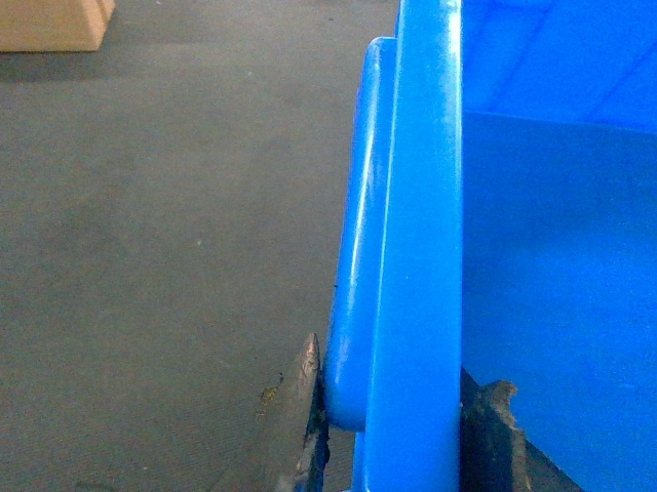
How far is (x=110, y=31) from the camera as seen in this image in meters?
0.780

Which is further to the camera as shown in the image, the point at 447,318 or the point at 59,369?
the point at 59,369

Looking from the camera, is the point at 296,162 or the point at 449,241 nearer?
the point at 449,241

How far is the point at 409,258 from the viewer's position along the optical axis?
0.075 meters

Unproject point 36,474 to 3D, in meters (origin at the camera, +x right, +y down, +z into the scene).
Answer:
(-0.214, 0.157, 0.293)

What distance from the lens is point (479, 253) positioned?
249 millimetres

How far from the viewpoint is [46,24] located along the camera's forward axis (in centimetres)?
66.3

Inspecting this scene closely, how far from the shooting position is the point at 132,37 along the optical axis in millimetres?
774

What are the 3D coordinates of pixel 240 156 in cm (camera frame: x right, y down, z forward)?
(-13.3, -13.6, 56.8)

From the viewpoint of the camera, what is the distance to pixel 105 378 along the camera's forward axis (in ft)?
1.148

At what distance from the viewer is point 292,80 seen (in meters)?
0.713

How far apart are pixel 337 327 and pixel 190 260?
39.6 cm

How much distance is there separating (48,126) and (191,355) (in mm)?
442

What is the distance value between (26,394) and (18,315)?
3.45 inches

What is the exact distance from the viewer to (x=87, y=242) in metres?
0.452

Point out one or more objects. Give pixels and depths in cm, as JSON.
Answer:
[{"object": "cardboard box", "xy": [52, 24], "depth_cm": 66.5}]

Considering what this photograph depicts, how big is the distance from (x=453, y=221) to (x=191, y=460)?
0.309 metres

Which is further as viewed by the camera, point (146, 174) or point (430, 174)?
point (146, 174)
